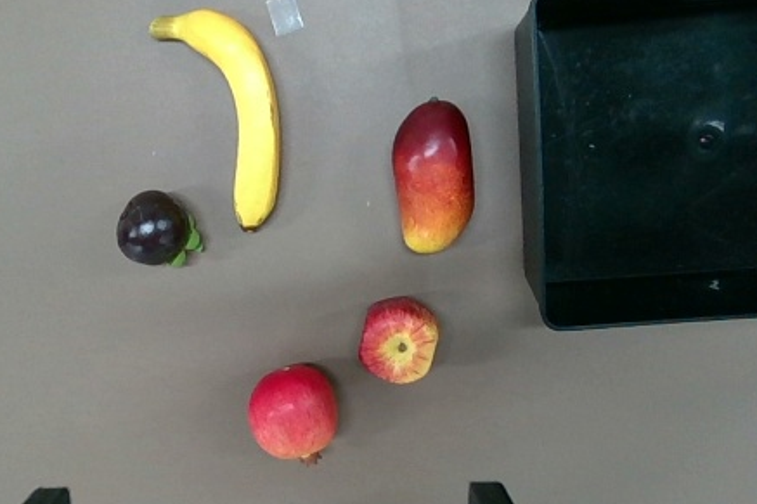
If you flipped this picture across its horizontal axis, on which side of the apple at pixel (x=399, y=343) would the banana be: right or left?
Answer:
left
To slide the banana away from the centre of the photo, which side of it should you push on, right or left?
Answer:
right
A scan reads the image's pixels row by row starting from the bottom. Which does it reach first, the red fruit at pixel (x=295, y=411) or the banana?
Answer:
the red fruit
